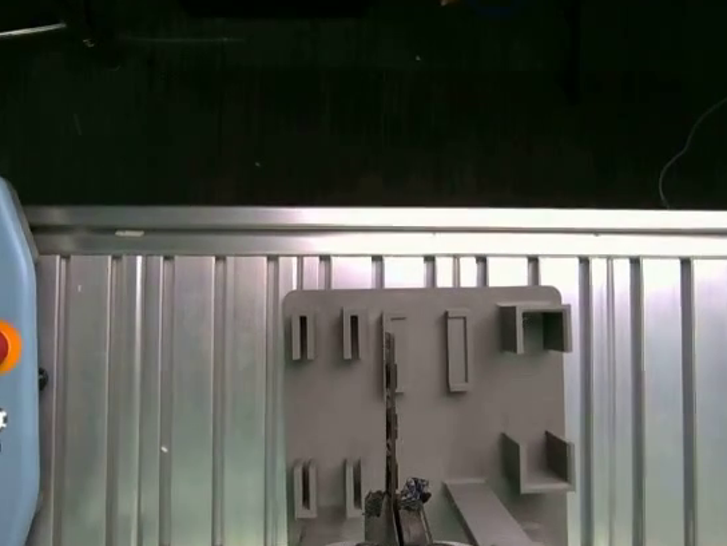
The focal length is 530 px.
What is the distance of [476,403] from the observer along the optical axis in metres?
0.388

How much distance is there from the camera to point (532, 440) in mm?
386

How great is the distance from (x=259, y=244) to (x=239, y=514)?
0.665 ft

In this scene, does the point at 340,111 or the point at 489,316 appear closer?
the point at 489,316

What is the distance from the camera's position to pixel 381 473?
0.382m

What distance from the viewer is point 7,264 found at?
35.8 cm

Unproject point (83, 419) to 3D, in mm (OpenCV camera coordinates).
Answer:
(-210, 110, 389)

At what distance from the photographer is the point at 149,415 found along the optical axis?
0.390 m

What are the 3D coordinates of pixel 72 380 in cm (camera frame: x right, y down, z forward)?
(-21.8, 8.1, 39.0)

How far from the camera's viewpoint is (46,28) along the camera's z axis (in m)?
1.187

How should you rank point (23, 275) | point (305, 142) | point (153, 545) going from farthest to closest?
point (305, 142), point (153, 545), point (23, 275)

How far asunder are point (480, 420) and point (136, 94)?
113.1 centimetres

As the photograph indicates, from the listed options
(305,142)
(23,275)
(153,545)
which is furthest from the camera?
(305,142)

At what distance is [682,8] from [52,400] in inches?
58.83

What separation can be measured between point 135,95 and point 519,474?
117.9cm

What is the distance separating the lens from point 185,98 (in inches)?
47.29

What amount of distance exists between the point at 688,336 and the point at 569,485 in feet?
0.508

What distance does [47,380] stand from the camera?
37.8 centimetres

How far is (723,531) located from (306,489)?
1.043 feet

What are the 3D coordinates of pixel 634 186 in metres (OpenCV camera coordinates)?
(0.620, -0.197, 1.219)

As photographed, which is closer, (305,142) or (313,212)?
(313,212)

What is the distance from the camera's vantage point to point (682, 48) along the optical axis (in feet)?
4.095

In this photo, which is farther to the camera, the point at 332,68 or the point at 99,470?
the point at 332,68
